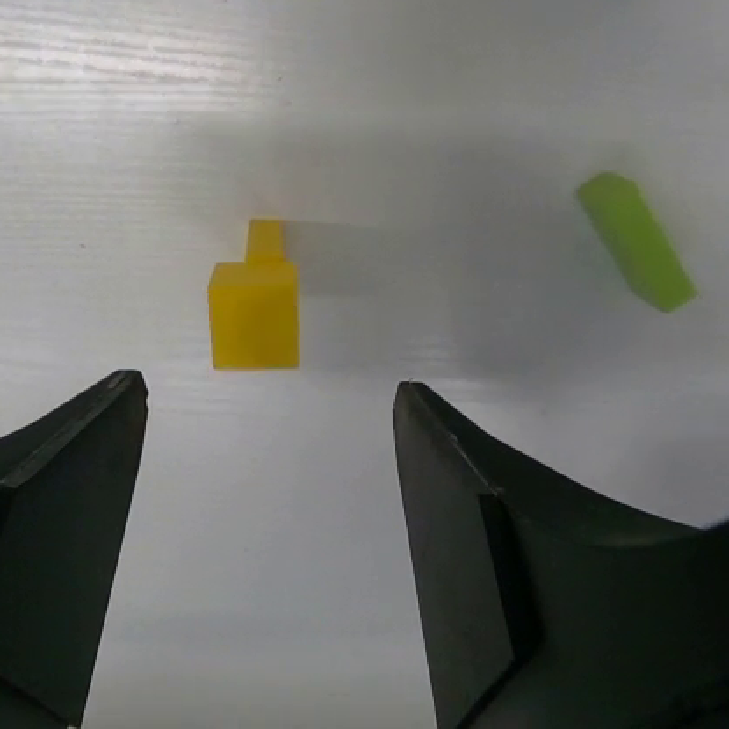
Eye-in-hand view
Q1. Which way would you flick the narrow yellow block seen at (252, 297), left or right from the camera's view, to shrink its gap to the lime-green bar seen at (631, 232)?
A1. right

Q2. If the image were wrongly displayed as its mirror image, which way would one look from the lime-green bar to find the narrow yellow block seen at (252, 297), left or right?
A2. right

